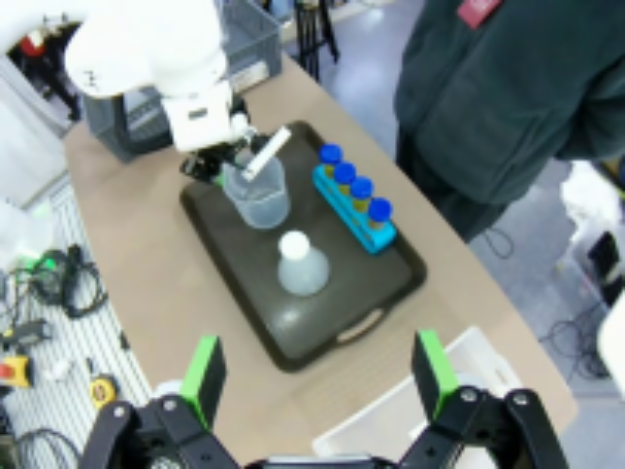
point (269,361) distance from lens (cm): 54.4
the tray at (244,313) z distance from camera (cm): 54.4
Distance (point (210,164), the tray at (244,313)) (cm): 23.3
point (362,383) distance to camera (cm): 52.2
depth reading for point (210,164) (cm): 47.4
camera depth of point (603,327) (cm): 50.1
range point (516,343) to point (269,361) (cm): 41.8
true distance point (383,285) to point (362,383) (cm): 16.1
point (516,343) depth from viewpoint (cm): 52.0
